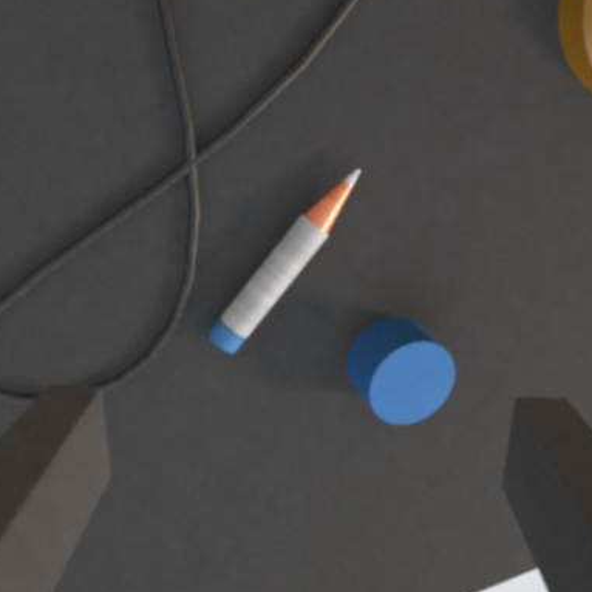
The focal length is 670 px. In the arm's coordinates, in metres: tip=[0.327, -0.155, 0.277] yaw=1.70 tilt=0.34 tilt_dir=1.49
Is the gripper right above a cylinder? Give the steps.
Cylinder: at (401, 370)
Where the gripper would land: (166, 189)
Error right in the image ≈ 0.100 m
Error up in the image ≈ -0.085 m
Image right, in the arm's axes = (cos(yaw), sin(yaw)) = (cos(1.70), sin(1.70)) = (-0.129, 0.992)
Image up, in the arm's axes = (-sin(yaw), cos(yaw)) = (-0.992, -0.129)
Move = error right × image right + error up × image up = 0.100 × (-0.129, 0.992) + (-0.085) × (-0.992, -0.129) = (0.071, 0.110) m
Target = tip + move = (0.327, -0.155) + (0.071, 0.110) = (0.398, -0.045) m
Length of the move = √(0.071² + 0.110²) = 0.131 m
Lined up (within 0.02 m)? 0.131 ≥ 0.02, so no
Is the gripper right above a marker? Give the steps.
Marker: at (278, 269)
Where the gripper would land: (166, 189)
Error right in the image ≈ 0.044 m
Error up in the image ≈ -0.034 m
Image right, in the arm's axes = (cos(yaw), sin(yaw)) = (cos(1.70), sin(1.70)) = (-0.129, 0.992)
Image up, in the arm's axes = (-sin(yaw), cos(yaw)) = (-0.992, -0.129)
Move = error right × image right + error up × image up = 0.044 × (-0.129, 0.992) + (-0.034) × (-0.992, -0.129) = (0.028, 0.048) m
Target = tip + move = (0.327, -0.155) + (0.028, 0.048) = (0.355, -0.107) m
Length of the move = √(0.028² + 0.048²) = 0.056 m
Lined up (within 0.02 m)? 0.056 ≥ 0.02, so no
